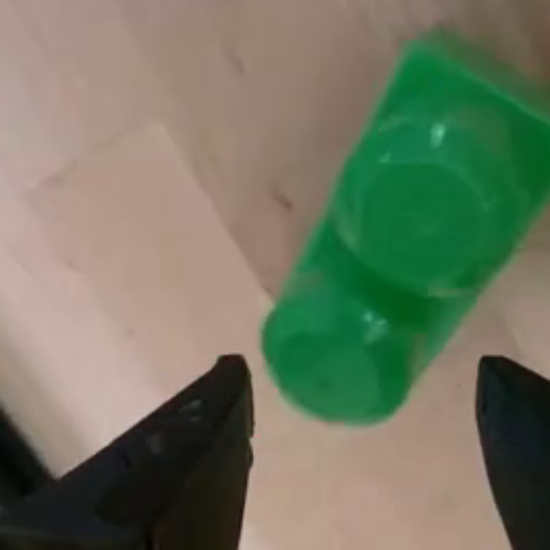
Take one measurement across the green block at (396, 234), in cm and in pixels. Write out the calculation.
Actual span ≈ 2.6 cm
Endpoints: (330, 194), (487, 288)
Span in pixels = √((487 − 330)² + (288 − 194)²) = 183 px
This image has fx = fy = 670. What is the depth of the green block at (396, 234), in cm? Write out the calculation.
Distance = focal length × actual span ÷ span in pixels = 670 × 2.6 ÷ 183 = 9.5 cm
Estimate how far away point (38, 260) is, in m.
0.170
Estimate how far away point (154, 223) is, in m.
0.151
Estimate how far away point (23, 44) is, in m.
0.143
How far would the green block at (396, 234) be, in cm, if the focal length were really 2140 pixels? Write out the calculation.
Distance = focal length × actual span ÷ span in pixels = 2140 × 2.6 ÷ 183 = 30.4 cm
